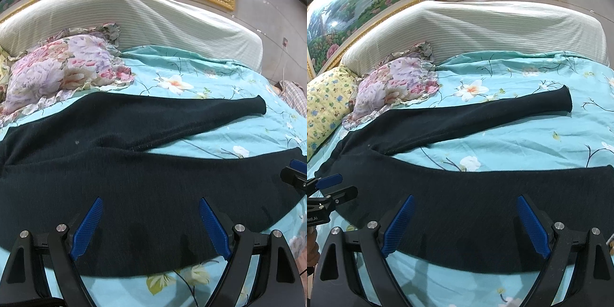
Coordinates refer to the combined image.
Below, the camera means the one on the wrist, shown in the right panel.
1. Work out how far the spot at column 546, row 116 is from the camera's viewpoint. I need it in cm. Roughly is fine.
Roughly 23 cm from the viewpoint.
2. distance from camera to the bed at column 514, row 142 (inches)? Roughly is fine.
Somewhere near 8 in.
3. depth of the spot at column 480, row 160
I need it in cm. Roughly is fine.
The camera is 20 cm from the spot at column 480, row 160.
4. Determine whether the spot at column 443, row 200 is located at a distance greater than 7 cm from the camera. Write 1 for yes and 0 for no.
1
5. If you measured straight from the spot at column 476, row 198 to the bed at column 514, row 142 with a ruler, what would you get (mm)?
Around 100 mm.
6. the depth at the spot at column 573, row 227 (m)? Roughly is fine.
Around 0.09 m.
